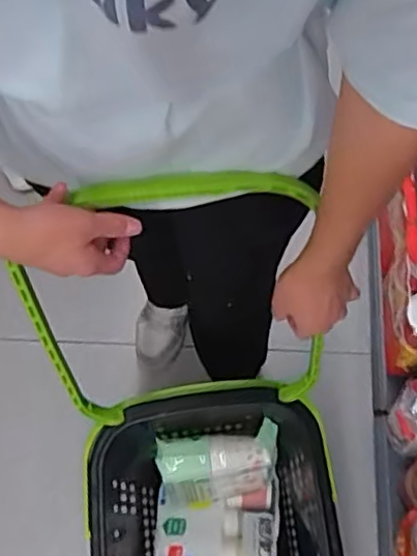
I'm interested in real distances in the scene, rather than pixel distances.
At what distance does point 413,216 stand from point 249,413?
0.498 meters

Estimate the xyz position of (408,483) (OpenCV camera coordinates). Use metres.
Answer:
(0.380, 0.389, 1.194)

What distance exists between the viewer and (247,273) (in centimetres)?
94.1

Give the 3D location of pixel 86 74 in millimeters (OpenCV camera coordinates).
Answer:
(-81, -136, 435)

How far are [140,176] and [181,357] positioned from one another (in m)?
0.930

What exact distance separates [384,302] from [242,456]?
1.651ft

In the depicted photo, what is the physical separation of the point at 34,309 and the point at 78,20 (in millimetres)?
453

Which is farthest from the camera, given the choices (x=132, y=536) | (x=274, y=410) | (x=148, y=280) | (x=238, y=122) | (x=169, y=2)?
(x=148, y=280)

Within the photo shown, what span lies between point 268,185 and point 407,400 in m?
0.680

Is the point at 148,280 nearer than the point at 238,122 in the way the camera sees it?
No

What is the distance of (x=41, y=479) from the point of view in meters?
1.487

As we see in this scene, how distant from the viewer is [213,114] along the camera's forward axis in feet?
1.742

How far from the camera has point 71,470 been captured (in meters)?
1.498

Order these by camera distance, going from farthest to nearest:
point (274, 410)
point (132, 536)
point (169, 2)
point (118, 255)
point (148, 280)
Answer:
point (148, 280)
point (132, 536)
point (274, 410)
point (118, 255)
point (169, 2)

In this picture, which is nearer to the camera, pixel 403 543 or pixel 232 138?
pixel 232 138

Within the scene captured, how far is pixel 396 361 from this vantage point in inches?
51.08

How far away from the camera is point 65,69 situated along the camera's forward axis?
43.2 centimetres

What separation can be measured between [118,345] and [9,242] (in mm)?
994

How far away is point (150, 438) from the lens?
1089 mm

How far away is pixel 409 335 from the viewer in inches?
46.07

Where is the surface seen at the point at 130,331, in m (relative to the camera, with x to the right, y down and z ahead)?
(-0.180, 0.127, 1.537)

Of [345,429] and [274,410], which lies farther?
[345,429]

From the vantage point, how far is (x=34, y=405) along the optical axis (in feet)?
5.074
